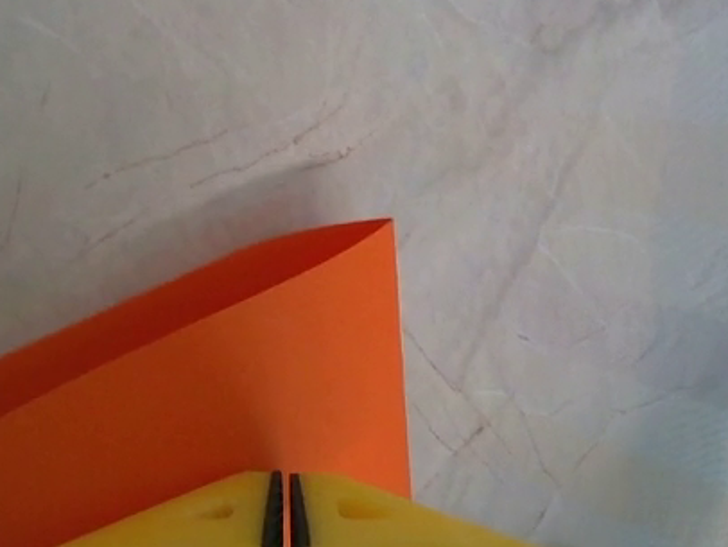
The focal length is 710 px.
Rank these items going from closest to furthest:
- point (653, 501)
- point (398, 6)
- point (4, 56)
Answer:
point (4, 56) < point (398, 6) < point (653, 501)

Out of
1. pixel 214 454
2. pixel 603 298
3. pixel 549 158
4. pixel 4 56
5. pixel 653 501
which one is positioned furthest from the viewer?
pixel 653 501

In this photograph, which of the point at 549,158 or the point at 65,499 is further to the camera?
the point at 549,158

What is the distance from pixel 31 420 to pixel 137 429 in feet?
0.042

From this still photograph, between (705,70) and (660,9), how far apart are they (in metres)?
0.043

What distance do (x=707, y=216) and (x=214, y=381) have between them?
0.709 feet

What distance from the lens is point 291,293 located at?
0.094 meters

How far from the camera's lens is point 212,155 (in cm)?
8.8

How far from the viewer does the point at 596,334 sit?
20.0 cm

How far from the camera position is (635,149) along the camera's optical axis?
19.3 cm

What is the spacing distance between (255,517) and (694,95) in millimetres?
196

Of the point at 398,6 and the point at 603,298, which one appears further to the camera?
the point at 603,298

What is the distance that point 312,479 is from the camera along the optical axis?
0.086m

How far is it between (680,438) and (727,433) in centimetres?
7.6

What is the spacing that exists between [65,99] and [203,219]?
24 millimetres

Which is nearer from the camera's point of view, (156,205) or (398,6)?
(156,205)

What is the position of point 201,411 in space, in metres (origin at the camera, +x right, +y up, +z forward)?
(-0.020, -0.017, 0.086)

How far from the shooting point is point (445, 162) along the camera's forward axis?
0.128 metres

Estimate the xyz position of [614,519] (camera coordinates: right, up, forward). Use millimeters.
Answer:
(82, -81, 248)

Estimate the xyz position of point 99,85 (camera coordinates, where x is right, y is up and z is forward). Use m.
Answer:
(-0.029, 0.021, 0.074)

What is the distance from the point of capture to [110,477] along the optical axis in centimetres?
7.8

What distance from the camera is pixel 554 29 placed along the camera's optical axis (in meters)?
0.147

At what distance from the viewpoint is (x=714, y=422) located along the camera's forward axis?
0.325m
